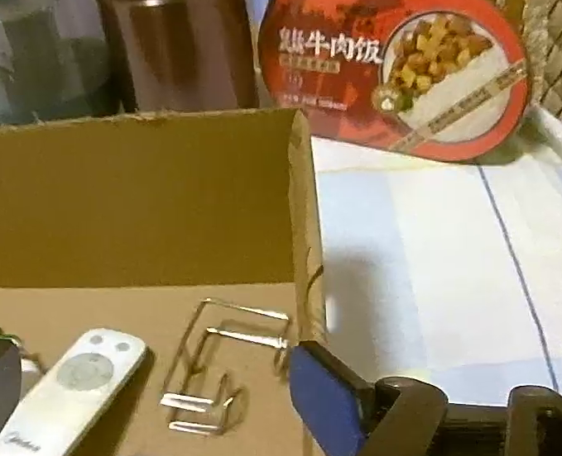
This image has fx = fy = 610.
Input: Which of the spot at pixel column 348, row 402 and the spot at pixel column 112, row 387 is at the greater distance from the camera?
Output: The spot at pixel column 112, row 387.
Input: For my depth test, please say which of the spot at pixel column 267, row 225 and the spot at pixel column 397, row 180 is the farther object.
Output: The spot at pixel column 397, row 180.
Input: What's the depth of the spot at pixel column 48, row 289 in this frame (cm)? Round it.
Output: About 38 cm.
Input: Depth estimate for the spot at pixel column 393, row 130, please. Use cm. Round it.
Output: About 46 cm.
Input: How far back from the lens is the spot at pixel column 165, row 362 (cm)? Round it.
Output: About 34 cm.
